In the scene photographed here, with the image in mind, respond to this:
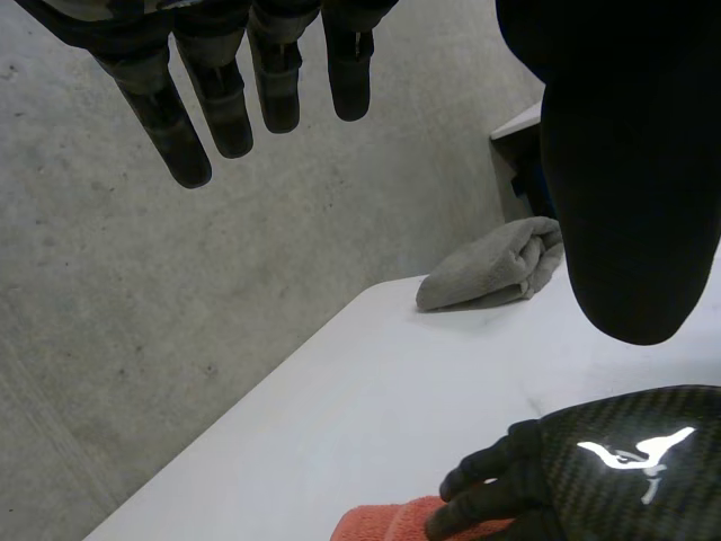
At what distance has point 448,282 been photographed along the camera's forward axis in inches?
27.07

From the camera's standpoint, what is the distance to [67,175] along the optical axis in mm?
608

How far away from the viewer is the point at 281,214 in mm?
886

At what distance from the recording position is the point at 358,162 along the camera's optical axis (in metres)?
1.092

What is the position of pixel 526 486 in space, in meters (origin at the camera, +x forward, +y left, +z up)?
(0.209, -0.079, -0.101)

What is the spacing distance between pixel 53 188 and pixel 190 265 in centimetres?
21.5

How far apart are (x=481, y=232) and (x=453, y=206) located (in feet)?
0.633

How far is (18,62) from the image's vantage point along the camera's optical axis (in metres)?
0.585

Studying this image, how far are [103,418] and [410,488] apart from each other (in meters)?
0.444

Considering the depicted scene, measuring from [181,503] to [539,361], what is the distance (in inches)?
18.00

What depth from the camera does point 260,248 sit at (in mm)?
836

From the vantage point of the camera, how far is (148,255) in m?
0.676

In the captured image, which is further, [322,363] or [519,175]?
[519,175]

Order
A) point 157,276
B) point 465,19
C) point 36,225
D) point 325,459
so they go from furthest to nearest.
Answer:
point 465,19 → point 157,276 → point 36,225 → point 325,459

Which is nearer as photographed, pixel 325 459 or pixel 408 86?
pixel 325 459

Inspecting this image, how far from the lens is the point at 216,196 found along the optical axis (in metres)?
0.781

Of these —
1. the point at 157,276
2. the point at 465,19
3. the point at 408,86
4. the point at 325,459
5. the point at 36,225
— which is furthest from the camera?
the point at 465,19

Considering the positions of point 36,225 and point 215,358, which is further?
point 215,358

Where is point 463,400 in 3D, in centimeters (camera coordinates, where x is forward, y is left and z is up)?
(48.5, -11.2, -13.9)

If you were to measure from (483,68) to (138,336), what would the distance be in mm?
1681

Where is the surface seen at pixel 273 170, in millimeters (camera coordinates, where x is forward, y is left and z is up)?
(887, 177, 208)

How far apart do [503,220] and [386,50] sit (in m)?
0.778

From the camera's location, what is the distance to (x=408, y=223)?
3.986ft
